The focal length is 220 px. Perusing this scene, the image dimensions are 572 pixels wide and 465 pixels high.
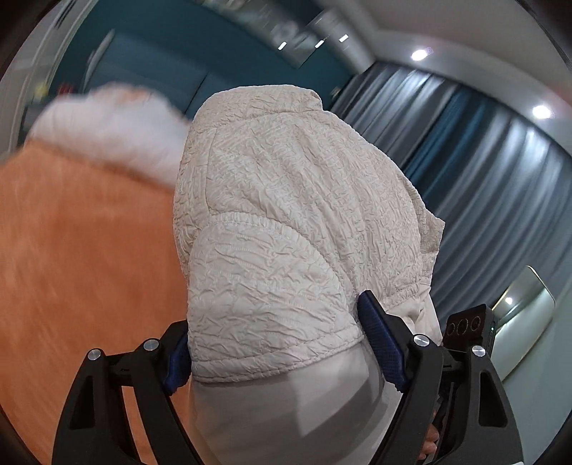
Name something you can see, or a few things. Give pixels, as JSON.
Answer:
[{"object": "bed", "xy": [82, 258]}, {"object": "white padded jacket", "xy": [296, 229]}]

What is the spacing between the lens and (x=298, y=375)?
0.256 feet

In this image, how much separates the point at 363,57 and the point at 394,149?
1.300 metres

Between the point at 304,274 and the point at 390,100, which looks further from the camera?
the point at 390,100

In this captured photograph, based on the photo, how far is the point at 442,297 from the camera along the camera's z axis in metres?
1.279

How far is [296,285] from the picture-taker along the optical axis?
0.091m

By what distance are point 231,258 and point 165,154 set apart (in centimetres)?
92.2

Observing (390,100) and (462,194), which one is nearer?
(462,194)

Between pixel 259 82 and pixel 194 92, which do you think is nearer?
pixel 194 92

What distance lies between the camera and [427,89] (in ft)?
4.508

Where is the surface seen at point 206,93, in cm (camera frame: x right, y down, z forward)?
(-65.3, -117.3, 141.0)

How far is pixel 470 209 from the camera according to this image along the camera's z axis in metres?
1.179

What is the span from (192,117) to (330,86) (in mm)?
1550

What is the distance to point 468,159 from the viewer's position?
1.177m

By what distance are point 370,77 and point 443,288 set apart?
2.229 meters

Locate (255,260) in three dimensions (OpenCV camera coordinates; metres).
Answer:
(-0.014, 0.009, 0.091)

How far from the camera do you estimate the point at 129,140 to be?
2.173 ft

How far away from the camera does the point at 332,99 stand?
2.133 metres
